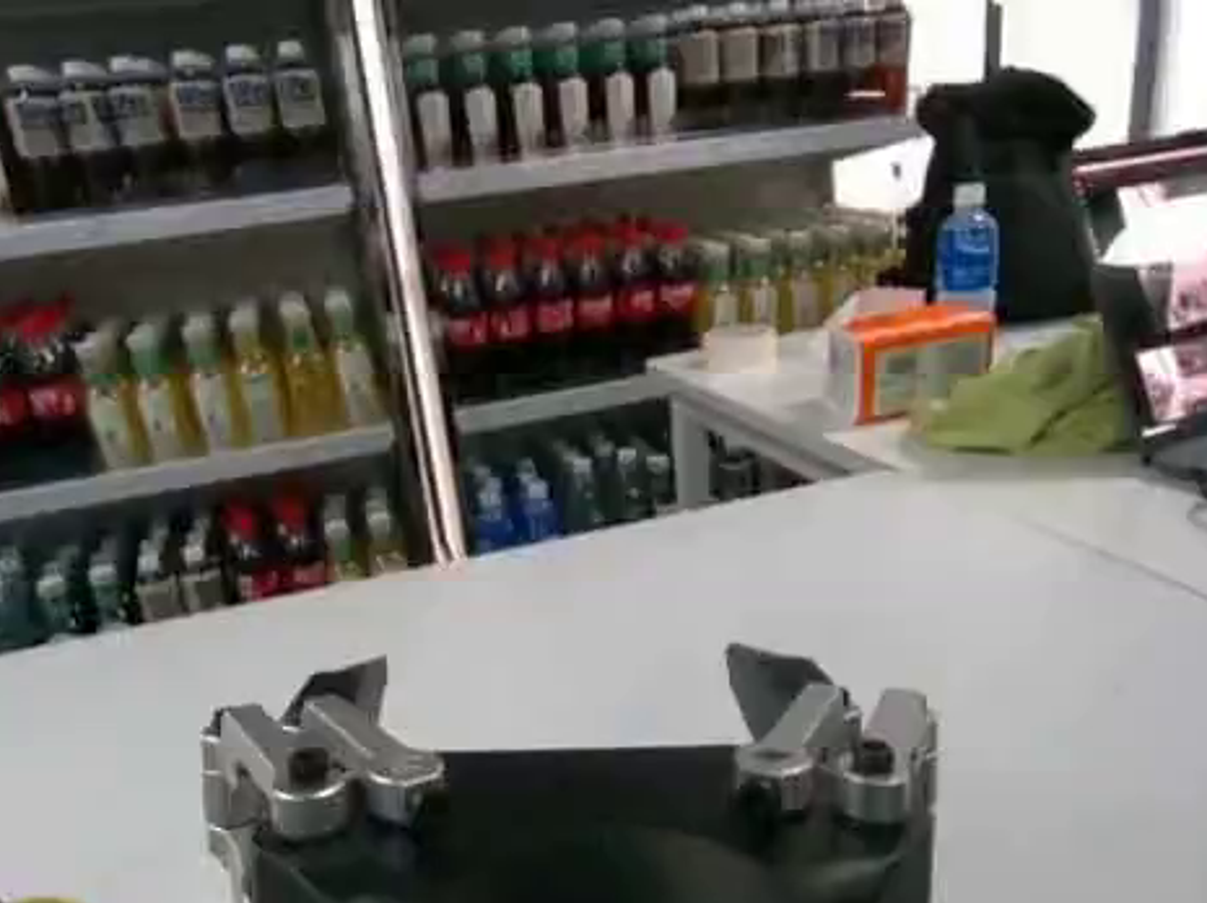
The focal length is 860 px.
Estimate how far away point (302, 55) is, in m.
1.25
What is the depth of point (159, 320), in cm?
135.5
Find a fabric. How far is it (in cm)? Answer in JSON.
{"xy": [1042, 408], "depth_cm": 70.0}
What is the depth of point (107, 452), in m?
1.27
